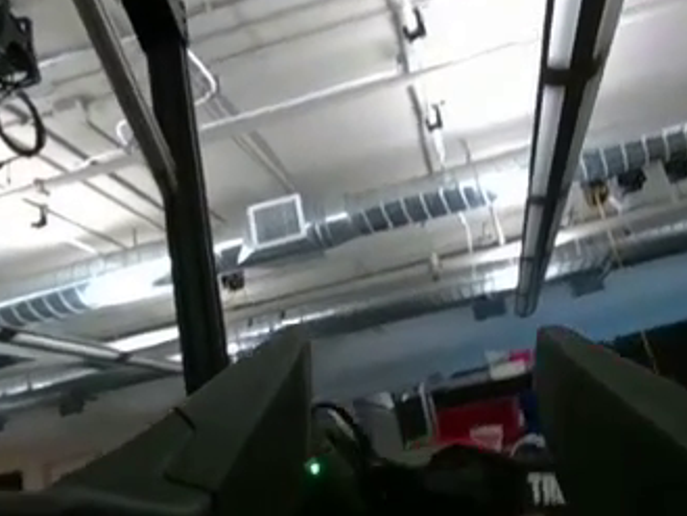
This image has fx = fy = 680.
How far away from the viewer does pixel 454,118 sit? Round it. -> 3.7 m, roughly.
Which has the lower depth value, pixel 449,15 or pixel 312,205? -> Pixel 449,15 is closer.
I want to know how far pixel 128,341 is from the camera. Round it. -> Depth: 5.3 m.
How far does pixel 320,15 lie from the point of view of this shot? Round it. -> About 2.8 m from the camera.
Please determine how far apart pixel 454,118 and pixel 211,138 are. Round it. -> ~1.3 m
